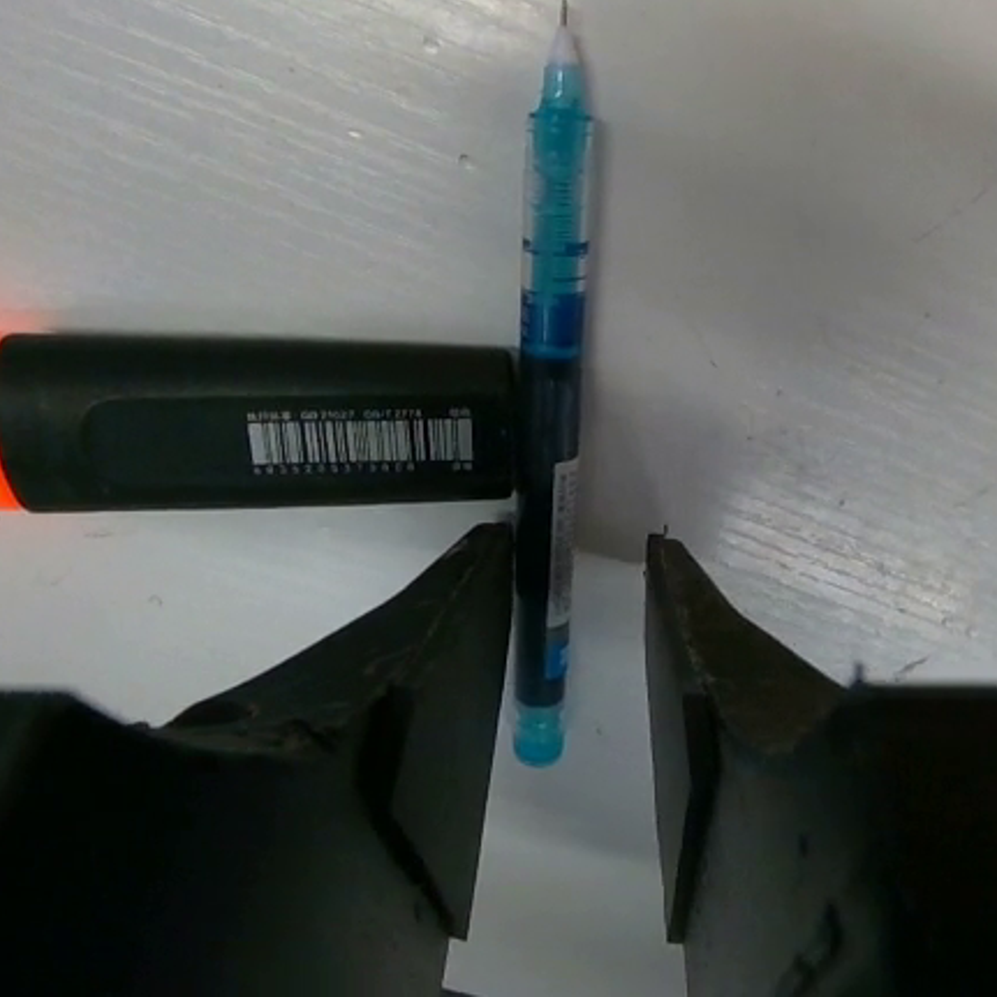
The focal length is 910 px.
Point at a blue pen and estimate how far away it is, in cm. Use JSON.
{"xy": [558, 130], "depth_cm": 12.4}
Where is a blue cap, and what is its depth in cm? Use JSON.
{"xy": [540, 725], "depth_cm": 16.3}
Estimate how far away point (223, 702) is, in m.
0.08
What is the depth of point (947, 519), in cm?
15.5
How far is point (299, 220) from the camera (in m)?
0.13
